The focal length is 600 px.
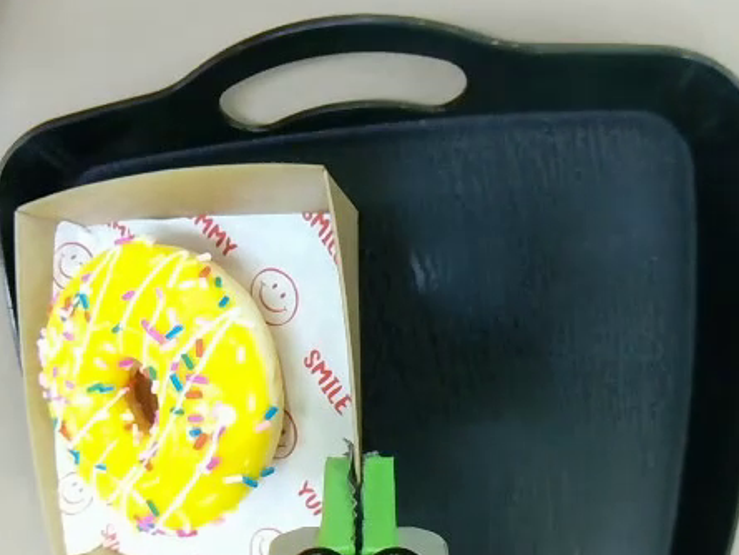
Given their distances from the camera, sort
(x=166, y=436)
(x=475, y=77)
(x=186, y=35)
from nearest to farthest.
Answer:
(x=166, y=436), (x=475, y=77), (x=186, y=35)

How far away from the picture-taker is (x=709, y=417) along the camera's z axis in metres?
0.20

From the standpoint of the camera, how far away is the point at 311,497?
0.17m

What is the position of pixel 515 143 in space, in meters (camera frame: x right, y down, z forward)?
(0.051, -0.047, 0.205)

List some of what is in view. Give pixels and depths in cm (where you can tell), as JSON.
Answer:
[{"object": "yellow donut", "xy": [158, 388]}, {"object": "paper box", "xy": [318, 275], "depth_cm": 16.9}]

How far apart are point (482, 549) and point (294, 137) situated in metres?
0.18

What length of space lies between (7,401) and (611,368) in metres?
0.28

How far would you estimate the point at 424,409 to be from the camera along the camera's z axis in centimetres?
22.4

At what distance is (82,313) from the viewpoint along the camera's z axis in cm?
17.2

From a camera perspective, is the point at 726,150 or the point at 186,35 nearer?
the point at 726,150

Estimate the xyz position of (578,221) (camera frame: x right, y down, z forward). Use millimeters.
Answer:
(74, -21, 205)

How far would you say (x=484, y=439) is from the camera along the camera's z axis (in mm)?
223

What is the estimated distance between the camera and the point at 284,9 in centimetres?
21.0

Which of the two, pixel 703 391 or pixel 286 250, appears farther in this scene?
pixel 703 391

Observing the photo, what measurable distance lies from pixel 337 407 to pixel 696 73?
0.16 metres

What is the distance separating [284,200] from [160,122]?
0.245ft

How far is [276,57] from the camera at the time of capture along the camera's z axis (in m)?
0.18

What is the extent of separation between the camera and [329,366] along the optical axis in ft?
0.55
